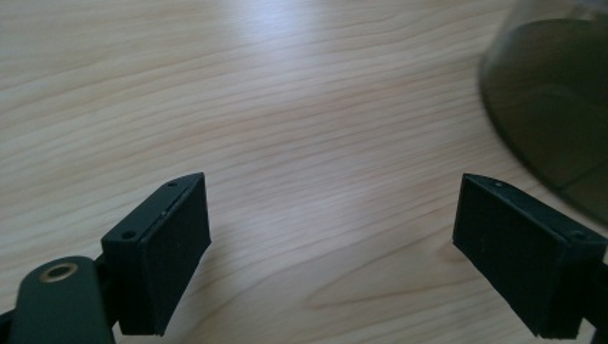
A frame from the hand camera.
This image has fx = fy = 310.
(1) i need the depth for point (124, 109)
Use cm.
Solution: 13.5 centimeters
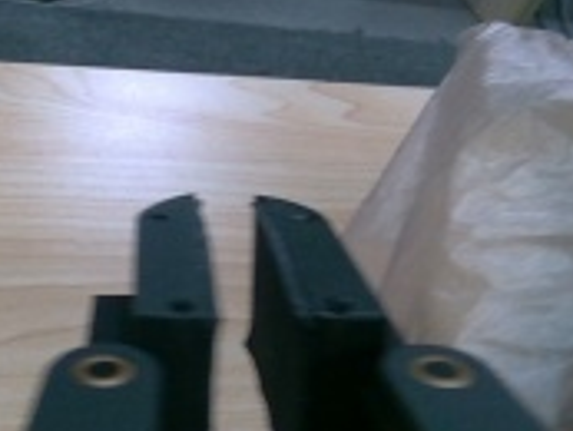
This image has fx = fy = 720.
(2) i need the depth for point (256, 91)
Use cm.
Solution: 33.6 centimeters
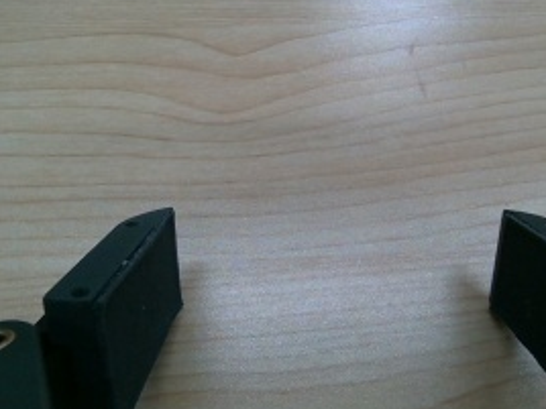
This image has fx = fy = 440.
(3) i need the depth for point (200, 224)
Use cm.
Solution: 11.4 centimeters
